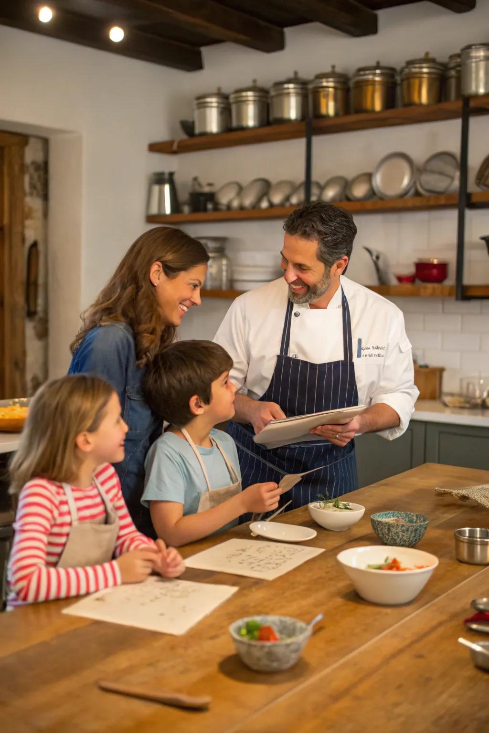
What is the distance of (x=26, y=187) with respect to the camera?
549cm

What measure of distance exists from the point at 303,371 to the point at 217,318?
309 cm

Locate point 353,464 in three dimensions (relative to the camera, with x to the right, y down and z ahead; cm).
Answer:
(38, 34, 299)

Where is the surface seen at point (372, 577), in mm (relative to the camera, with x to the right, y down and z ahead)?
(246, 406, 1655)

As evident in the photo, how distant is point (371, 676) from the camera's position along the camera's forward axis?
1.38 meters

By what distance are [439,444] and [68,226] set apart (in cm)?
271

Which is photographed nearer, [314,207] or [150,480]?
[150,480]

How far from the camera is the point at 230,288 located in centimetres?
557

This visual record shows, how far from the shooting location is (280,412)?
2.66 metres

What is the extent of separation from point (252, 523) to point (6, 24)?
377cm

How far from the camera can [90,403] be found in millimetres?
1836

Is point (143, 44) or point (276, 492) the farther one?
point (143, 44)

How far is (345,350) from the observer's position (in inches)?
116

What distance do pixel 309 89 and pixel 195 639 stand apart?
13.8 ft

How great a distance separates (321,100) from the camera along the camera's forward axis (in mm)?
5023

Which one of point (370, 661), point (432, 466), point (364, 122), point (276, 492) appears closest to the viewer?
point (370, 661)

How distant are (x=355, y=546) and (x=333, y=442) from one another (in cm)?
61

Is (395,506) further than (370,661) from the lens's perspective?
Yes

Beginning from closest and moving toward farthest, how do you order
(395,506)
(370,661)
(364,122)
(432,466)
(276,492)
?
(370,661)
(276,492)
(395,506)
(432,466)
(364,122)

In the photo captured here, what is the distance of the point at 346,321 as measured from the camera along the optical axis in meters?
2.97

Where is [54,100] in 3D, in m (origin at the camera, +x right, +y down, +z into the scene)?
(-1.15, -1.61, 5.20)

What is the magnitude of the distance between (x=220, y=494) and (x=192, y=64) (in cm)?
431

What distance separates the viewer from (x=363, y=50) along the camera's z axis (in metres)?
5.15
